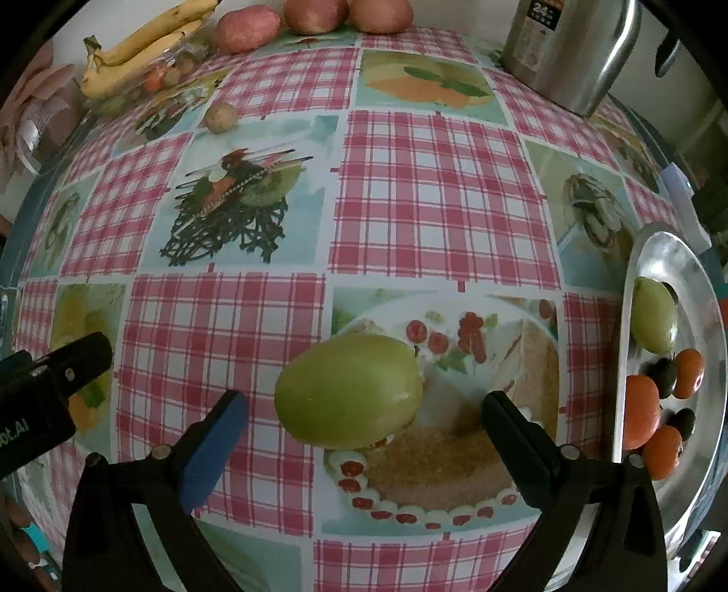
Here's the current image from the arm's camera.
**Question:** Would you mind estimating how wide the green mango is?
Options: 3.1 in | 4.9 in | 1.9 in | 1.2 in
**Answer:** 1.9 in

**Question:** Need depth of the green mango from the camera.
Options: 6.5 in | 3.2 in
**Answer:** 3.2 in

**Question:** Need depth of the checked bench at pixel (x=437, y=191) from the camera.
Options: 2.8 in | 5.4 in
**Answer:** 5.4 in

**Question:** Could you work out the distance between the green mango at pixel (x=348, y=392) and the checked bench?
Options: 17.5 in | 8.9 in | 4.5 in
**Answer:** 4.5 in

